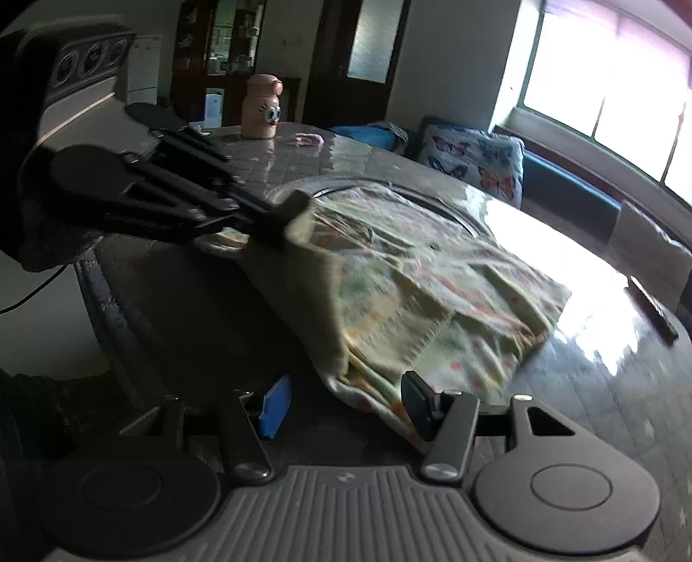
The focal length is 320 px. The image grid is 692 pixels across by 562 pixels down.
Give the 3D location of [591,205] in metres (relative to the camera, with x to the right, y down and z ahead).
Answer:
(1.396, -0.538, 1.376)

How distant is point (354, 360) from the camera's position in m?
0.188

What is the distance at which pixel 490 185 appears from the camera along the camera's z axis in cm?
150.2

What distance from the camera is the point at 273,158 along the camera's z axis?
53.1cm

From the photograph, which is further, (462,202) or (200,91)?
(200,91)

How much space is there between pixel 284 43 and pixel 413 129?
1646 millimetres

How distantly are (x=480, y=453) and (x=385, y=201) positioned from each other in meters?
0.376

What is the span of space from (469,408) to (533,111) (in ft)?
9.474

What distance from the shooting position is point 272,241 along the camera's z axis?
0.184 meters

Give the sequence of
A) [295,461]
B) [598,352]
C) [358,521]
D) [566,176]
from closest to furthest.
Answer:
[358,521]
[295,461]
[598,352]
[566,176]

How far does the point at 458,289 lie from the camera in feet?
0.977

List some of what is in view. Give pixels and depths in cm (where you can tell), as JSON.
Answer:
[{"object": "shirt", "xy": [411, 276]}, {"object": "pink character bottle", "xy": [261, 108], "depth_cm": 59.4}]

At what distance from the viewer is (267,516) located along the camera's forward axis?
0.045m

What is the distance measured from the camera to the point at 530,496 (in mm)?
44

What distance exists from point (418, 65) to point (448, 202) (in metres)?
1.965

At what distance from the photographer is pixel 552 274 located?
0.388m

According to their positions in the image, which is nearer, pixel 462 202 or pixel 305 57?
pixel 462 202

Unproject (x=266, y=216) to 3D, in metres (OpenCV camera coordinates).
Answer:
(-0.046, -0.049, 0.180)
